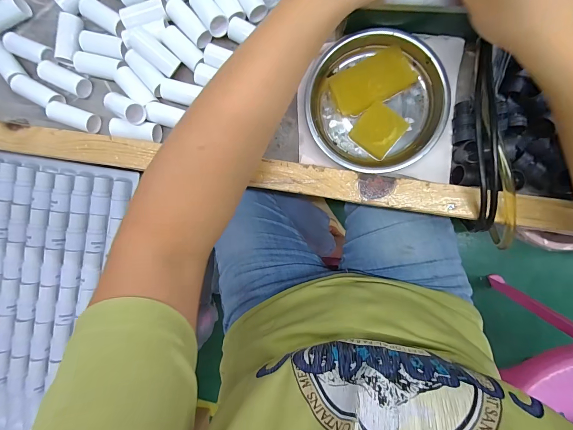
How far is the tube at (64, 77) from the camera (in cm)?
30.5
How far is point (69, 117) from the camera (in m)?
0.298
